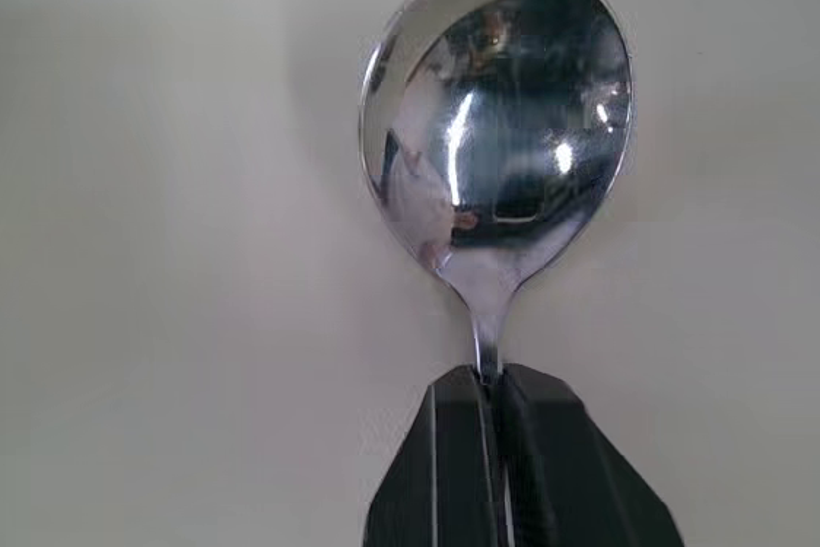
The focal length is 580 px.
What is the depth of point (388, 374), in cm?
11.0
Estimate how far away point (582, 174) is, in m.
0.097
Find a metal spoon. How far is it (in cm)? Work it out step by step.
Pixel: (499, 134)
Edge pixels: (371, 58), (591, 217)
Size in pixels = √((591 - 371)² + (217 - 58)²) = 271 px
Real size ≈ 4.6 cm
Distance from the camera = focal length · real size / size in pixels = 580 · 4.6 / 271 = 9.8 cm
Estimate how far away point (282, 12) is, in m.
0.115
